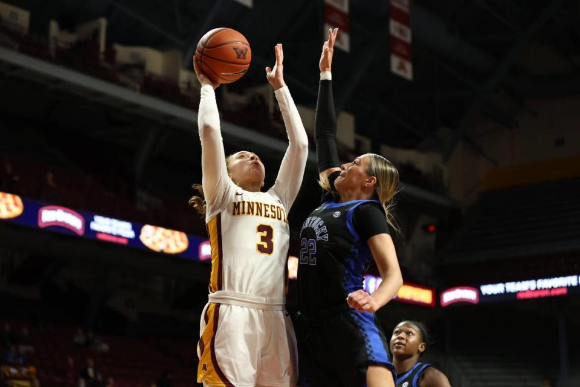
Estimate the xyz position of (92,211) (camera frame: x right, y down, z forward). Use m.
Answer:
(-3.96, 0.36, 15.93)

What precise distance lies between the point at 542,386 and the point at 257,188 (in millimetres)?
18717

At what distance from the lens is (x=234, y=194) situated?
3.89 m

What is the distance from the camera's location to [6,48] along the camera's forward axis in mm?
15812

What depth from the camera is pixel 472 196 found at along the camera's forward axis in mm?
27484

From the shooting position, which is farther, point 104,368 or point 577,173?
point 577,173

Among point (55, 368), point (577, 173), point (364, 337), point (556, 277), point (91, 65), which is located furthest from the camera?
point (577, 173)

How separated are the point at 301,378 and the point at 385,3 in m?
20.8

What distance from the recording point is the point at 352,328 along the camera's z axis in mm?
3592

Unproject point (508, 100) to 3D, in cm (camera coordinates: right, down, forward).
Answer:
(779, -331, 2841)

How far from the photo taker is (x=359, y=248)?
3.74m

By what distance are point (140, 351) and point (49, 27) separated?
7.98m

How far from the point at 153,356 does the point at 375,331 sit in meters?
14.9

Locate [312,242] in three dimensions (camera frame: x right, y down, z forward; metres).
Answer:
(0.11, 0.24, 3.85)

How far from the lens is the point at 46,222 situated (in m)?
14.9

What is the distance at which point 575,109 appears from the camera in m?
26.9

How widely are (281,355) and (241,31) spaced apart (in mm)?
19985

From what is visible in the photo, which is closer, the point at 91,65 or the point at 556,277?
the point at 91,65

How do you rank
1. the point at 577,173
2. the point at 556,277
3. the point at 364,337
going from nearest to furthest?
the point at 364,337, the point at 556,277, the point at 577,173

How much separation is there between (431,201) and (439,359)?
15.8 ft

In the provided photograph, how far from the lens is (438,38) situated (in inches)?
972

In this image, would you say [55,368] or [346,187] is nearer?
[346,187]

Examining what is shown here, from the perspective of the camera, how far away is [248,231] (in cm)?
382
